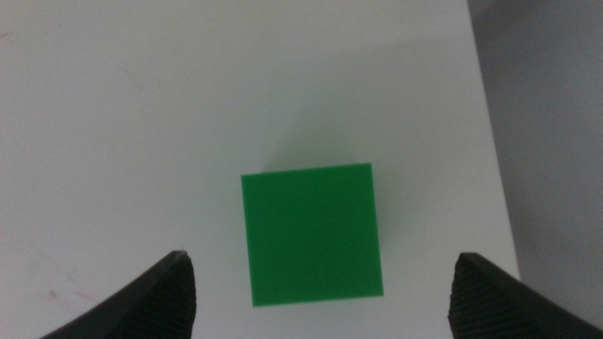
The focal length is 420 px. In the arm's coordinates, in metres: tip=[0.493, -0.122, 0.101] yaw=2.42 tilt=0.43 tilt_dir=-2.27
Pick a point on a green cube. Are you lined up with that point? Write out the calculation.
Green cube: at (311, 234)
Going straight down, the gripper lands at: (318, 268)
Gap right in the image: about -0.003 m
Gap up in the image: about 0.012 m
Image right, in the arm's axes = (cos(yaw), sin(yaw)) = (cos(2.42), sin(2.42)) = (-0.751, 0.661)
Image up, in the arm's axes = (-sin(yaw), cos(yaw)) = (-0.661, -0.751)
Move = gap right * image right + gap up * image up = -0.003 * (-0.751, 0.661) + 0.012 * (-0.661, -0.751) = (-0.006, -0.011) m
New position = tip + move = (0.493, -0.122) + (-0.006, -0.011) = (0.487, -0.133) m
Distance to move = sqrt((-0.006)^2 + (-0.011)^2) = 0.013 m
Lined up (within 0.02 m)? 0.013 < 0.02, so yes
